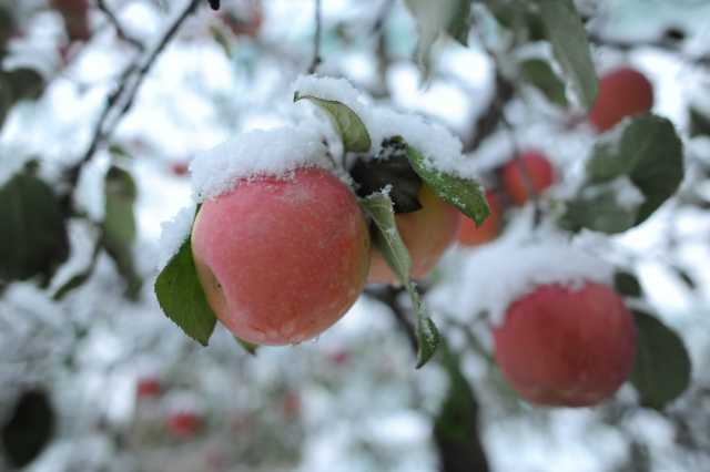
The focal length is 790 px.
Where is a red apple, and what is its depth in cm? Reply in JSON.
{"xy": [281, 255], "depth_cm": 32.3}
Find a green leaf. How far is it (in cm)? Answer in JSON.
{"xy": [401, 268], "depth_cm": 32.4}
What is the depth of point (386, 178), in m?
0.36
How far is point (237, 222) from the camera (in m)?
0.33
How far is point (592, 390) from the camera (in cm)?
46.9
